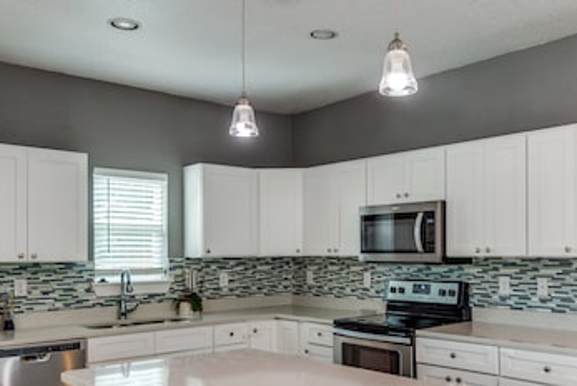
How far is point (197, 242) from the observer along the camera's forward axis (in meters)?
4.90

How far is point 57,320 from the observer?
14.4ft

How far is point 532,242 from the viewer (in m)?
3.36

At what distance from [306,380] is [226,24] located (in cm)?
216

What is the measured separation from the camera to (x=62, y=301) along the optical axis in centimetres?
444

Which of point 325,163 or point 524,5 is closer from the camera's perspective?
point 524,5

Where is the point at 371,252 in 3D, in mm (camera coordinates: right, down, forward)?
(613, 434, 4319)

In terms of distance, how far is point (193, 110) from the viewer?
5.31 m

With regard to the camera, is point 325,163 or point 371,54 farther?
point 325,163

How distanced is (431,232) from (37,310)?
9.08 feet

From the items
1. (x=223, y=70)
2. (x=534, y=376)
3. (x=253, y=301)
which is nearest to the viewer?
(x=534, y=376)

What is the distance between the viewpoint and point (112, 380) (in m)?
2.41

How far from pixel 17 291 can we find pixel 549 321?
3.52 meters

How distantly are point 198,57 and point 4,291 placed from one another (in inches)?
79.8

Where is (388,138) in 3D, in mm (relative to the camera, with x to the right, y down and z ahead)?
(813, -431, 4822)

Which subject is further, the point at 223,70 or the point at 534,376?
the point at 223,70

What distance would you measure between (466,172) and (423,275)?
0.95 m

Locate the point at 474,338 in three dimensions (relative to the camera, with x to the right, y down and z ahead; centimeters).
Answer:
(106, 83, 326)

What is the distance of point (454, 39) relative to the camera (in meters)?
3.69

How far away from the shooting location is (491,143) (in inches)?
143

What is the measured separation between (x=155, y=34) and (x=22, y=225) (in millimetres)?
1507

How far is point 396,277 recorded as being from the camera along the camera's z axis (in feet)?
14.9

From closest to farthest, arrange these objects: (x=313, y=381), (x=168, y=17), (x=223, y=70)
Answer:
1. (x=313, y=381)
2. (x=168, y=17)
3. (x=223, y=70)
